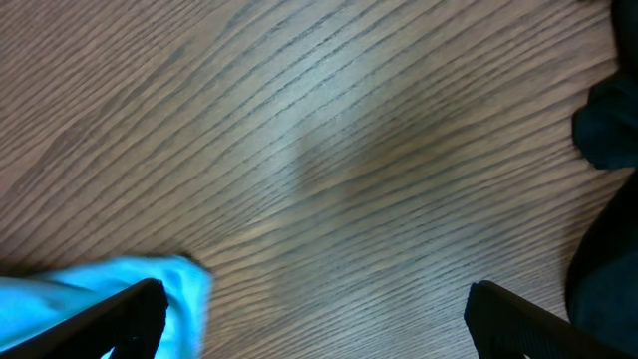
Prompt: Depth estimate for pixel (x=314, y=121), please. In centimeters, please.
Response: Roughly 20.1 cm.

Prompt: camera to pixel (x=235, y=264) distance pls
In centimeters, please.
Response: 23.2 cm.

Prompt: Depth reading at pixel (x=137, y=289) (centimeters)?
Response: Looks like 8.2 cm.

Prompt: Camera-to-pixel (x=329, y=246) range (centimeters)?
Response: Estimated at 22.0 cm.

